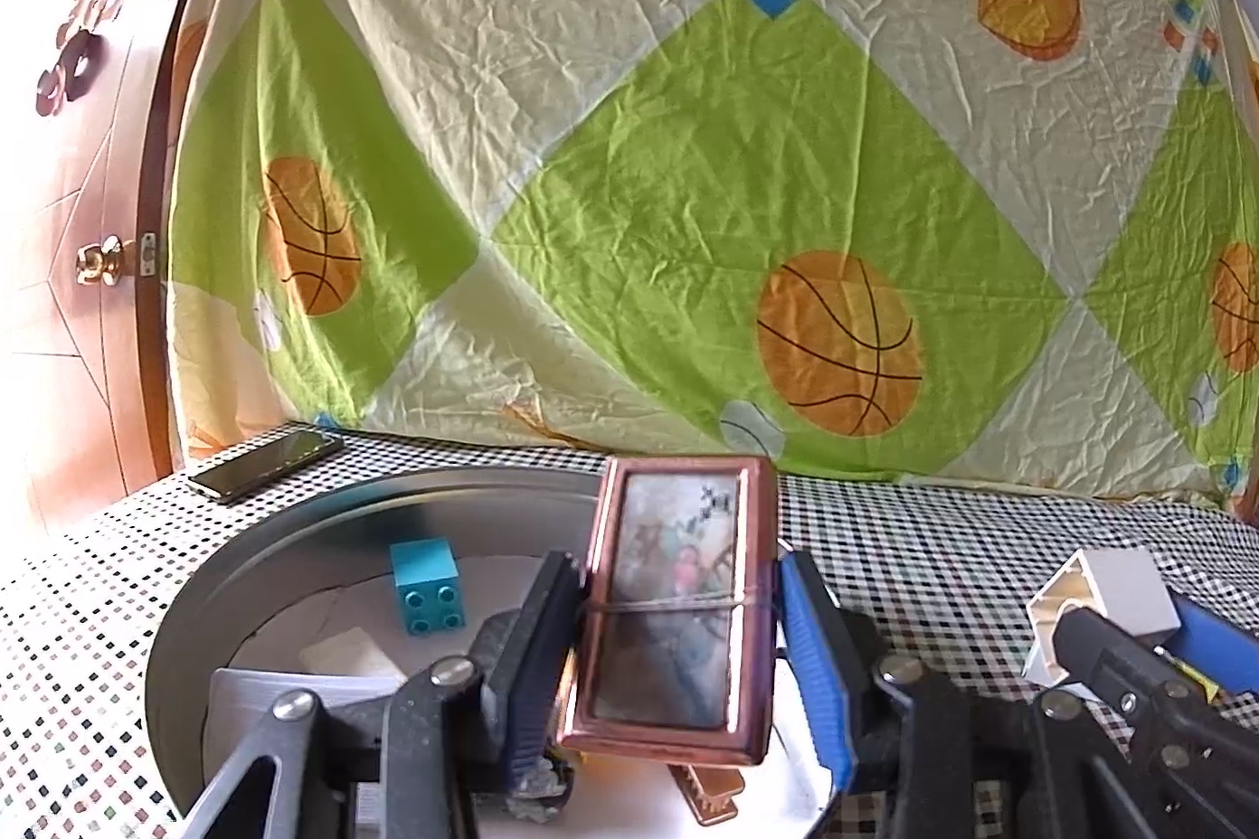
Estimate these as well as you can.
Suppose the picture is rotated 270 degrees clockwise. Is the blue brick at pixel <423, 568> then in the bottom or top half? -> bottom
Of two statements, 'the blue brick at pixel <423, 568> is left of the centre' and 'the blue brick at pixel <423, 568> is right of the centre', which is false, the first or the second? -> the second
